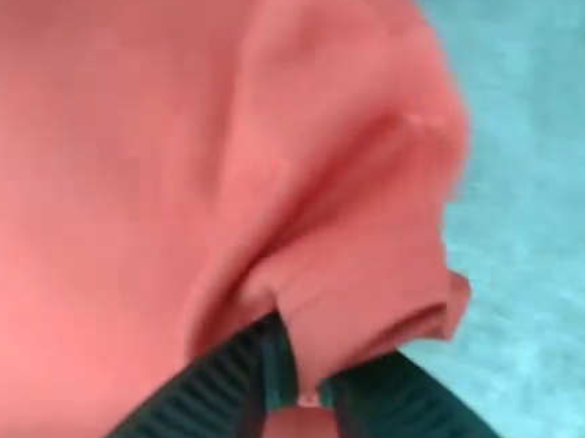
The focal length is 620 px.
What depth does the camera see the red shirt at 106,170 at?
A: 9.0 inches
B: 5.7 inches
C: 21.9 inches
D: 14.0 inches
B
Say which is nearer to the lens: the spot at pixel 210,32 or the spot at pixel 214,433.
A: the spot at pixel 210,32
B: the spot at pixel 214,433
B
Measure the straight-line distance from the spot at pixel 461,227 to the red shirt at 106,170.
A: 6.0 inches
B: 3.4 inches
B
